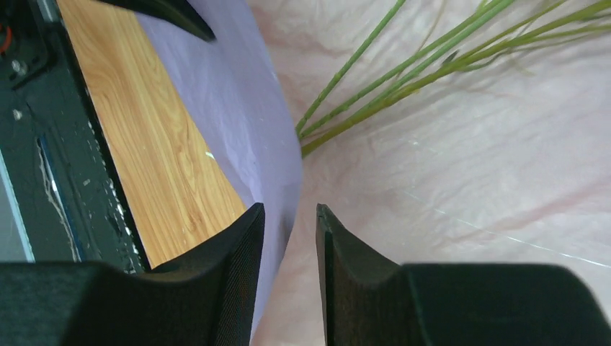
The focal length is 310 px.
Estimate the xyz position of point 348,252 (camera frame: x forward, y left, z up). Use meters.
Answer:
(0.086, -0.013, -0.023)

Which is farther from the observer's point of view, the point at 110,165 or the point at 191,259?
the point at 110,165

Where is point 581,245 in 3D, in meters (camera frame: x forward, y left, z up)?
(0.209, -0.190, -0.051)

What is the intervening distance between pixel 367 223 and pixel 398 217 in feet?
0.08

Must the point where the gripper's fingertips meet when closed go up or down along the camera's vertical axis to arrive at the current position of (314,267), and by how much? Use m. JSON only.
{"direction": "down", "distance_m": 0.059}

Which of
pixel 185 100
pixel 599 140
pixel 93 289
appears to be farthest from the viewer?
pixel 185 100

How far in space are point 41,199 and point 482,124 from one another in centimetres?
42.9

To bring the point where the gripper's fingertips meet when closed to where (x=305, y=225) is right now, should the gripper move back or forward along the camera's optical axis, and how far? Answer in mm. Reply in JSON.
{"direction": "forward", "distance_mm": 108}

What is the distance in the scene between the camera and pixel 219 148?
277 mm

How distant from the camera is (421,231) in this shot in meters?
0.23

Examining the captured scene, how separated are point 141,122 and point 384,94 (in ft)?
0.77

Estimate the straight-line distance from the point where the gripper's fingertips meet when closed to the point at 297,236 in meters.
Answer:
0.12

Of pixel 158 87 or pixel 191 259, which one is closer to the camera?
pixel 191 259

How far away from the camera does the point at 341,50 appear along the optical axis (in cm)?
25.8

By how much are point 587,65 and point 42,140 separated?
0.50 metres

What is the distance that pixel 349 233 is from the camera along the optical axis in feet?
0.34

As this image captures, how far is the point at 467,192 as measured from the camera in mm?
229

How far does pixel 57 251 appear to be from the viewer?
31.8 cm

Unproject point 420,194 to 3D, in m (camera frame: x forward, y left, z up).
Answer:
(0.237, -0.090, -0.018)

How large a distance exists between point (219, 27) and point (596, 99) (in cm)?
26.1

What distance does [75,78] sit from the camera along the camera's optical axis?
333 millimetres

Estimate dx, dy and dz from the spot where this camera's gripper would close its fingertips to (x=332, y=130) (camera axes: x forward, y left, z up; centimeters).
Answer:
(10.7, -3.1, 5.3)

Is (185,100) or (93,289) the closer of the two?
(93,289)

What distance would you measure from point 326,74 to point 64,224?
305 millimetres

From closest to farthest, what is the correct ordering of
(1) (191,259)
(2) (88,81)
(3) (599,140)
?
1. (1) (191,259)
2. (3) (599,140)
3. (2) (88,81)

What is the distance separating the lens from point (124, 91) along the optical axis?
1.031ft
